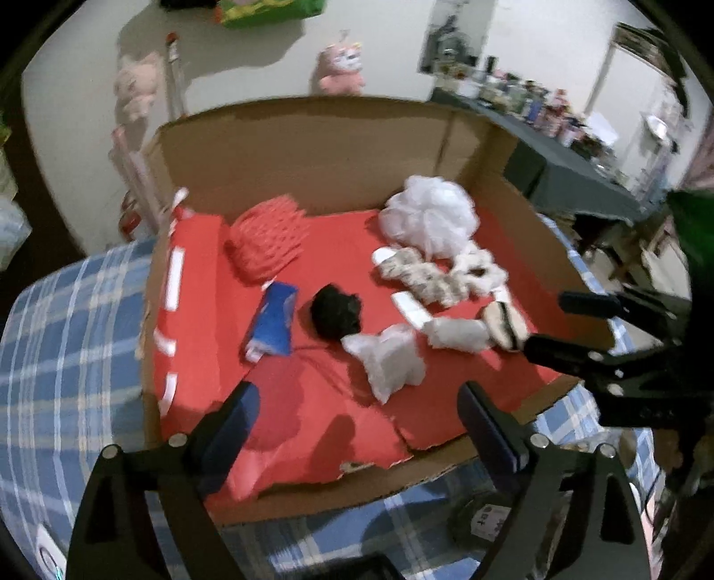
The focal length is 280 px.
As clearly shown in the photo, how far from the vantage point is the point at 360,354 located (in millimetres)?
189

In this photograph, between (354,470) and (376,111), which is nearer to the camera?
(354,470)

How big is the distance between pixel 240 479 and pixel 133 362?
0.457 feet

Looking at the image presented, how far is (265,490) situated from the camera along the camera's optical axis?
14.2 cm

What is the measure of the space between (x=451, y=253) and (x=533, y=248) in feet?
0.330

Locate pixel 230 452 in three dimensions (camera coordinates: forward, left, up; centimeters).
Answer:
(7.9, 4.4, -5.0)

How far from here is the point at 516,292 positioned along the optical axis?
0.268 meters

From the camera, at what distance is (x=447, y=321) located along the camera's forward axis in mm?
215

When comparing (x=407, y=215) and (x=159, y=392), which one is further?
(x=407, y=215)

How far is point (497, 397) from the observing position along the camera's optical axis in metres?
0.201

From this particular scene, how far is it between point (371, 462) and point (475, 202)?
325 millimetres

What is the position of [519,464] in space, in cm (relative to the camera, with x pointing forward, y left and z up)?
(5.9, -4.7, -4.5)

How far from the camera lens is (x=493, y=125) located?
0.233 metres

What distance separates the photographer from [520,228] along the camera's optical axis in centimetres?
26.3

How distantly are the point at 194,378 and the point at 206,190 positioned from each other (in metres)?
0.171

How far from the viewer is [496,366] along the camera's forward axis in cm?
21.7

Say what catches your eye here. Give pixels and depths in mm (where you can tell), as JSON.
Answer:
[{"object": "dark green table", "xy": [576, 179], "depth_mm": 620}, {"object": "thin pole", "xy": [175, 76]}]

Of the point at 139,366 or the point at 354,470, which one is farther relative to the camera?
the point at 139,366
